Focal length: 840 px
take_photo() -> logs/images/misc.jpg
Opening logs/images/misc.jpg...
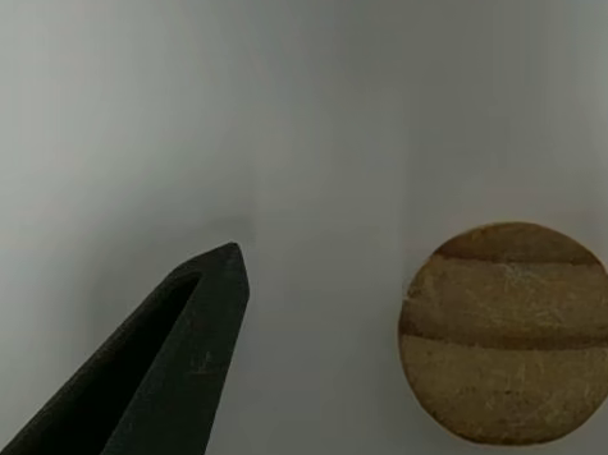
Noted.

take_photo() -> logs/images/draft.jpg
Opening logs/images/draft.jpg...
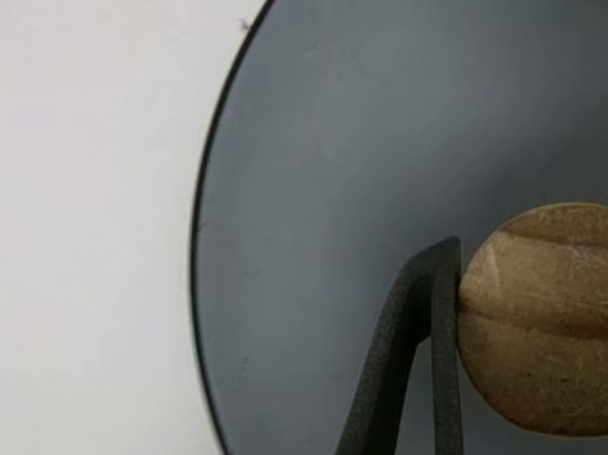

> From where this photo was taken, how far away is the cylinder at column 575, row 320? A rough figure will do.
5 in
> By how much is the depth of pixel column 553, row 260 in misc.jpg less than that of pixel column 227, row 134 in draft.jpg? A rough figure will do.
3 in
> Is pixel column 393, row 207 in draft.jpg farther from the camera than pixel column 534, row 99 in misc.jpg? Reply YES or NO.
YES
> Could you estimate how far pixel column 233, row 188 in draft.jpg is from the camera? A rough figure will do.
8 in
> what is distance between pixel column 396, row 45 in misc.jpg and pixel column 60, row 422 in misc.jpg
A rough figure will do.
3 in
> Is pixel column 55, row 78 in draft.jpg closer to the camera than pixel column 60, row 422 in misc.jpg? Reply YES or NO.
NO
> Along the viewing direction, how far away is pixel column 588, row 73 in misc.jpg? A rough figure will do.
6 in
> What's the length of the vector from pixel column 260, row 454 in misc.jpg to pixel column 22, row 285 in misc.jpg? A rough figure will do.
2 in
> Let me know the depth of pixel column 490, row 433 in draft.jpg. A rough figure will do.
8 in
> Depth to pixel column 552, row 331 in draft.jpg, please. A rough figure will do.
5 in
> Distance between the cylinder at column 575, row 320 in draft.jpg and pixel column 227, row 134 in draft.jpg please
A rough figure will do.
4 in
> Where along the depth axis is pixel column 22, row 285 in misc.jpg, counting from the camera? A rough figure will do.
6 in
